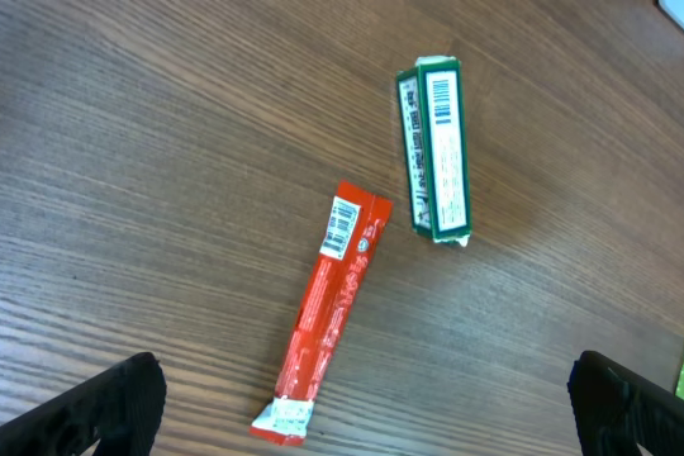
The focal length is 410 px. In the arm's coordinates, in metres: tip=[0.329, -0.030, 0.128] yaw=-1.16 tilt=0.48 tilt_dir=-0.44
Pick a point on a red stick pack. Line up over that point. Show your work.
Red stick pack: at (361, 209)
Where the gripper would land: (274, 253)
Offset right in the picture ≈ 0.049 m
Offset up in the picture ≈ 0.023 m
Picture right, in the arm's axes = (cos(yaw), sin(yaw)) = (cos(-1.16), sin(-1.16)) = (0.399, -0.917)
Picture up, in the arm's axes = (-sin(yaw), cos(yaw)) = (0.917, 0.399)
Move = offset right · picture right + offset up · picture up = 0.049 · (0.399, -0.917) + 0.023 · (0.917, 0.399) = (0.041, -0.036) m
Target = tip + move = (0.329, -0.030) + (0.041, -0.036) = (0.370, -0.066) m
Distance to move = √(0.041² + (-0.036)²) = 0.055 m
Lined up to begin with (within 0.02 m)? 0.055 ≥ 0.02, so no
